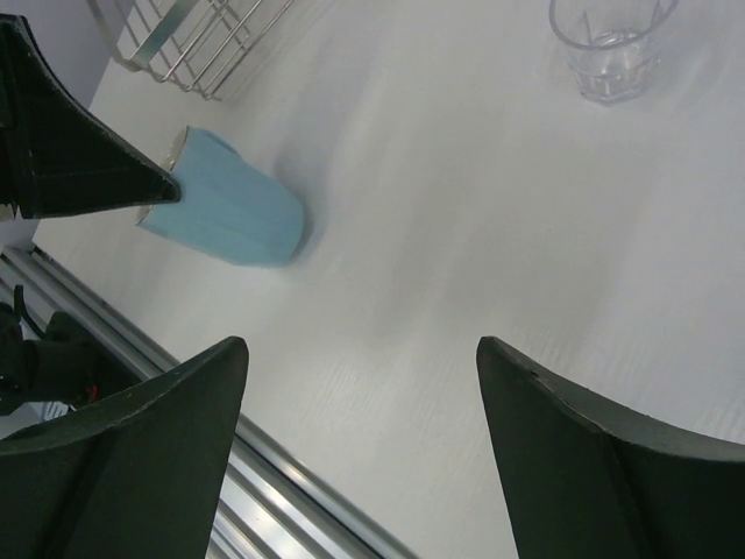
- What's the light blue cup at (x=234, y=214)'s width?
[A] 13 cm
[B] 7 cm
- [B]
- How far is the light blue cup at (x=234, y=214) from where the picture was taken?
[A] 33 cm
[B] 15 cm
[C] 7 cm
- [A]
